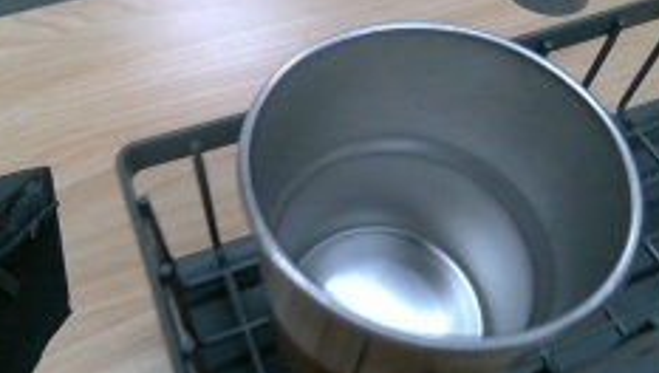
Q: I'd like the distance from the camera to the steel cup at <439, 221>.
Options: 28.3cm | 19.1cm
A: 19.1cm
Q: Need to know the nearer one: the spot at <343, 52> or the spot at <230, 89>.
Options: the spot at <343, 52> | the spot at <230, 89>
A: the spot at <343, 52>
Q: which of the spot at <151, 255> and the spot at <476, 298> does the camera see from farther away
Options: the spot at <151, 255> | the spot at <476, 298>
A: the spot at <476, 298>
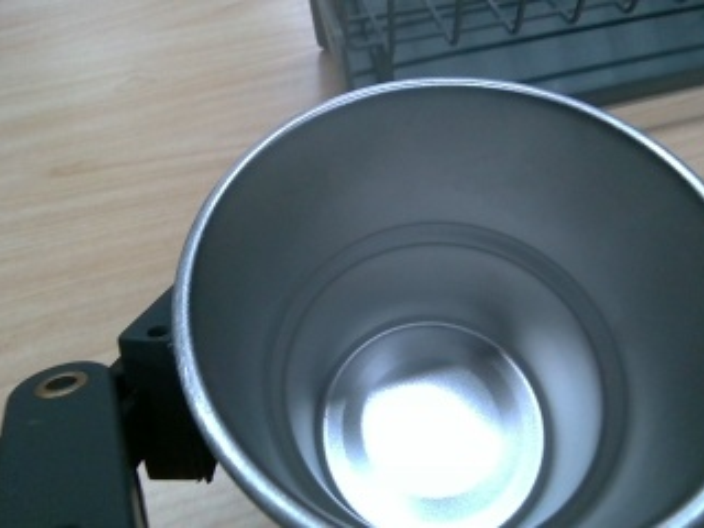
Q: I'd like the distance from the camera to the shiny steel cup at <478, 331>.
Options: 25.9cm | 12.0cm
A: 12.0cm
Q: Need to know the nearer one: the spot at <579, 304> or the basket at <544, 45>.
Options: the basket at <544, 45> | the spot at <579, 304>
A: the spot at <579, 304>
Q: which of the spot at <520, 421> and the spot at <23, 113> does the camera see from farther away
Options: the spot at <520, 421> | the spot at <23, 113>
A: the spot at <23, 113>
